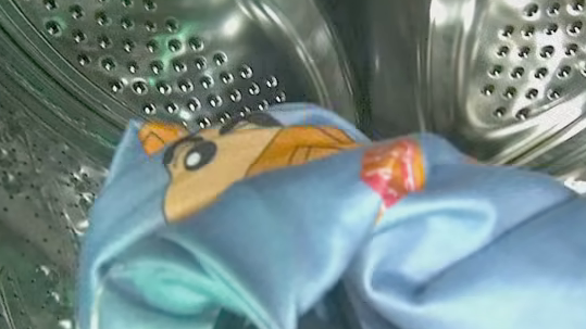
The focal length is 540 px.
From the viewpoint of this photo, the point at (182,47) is 36.1 cm away.
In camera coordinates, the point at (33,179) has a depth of 33.3 cm.
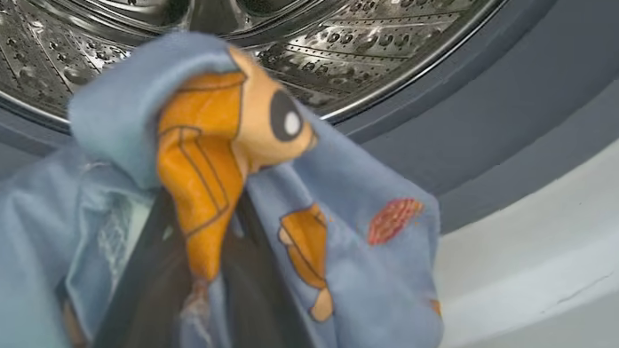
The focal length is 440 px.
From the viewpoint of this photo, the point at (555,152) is 17.0 cm away.
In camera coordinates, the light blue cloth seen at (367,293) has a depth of 12.0 cm.
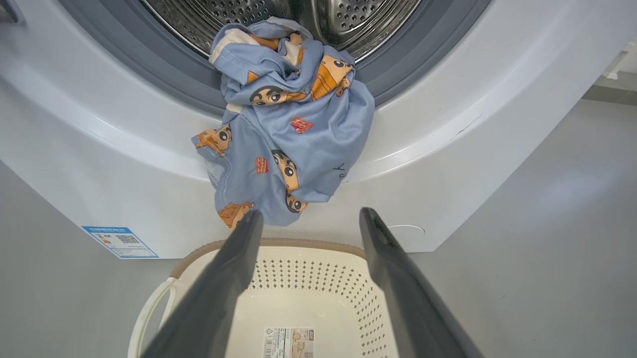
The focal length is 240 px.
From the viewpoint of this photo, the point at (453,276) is 45.8 cm away.
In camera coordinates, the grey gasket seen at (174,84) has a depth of 20.6 cm.
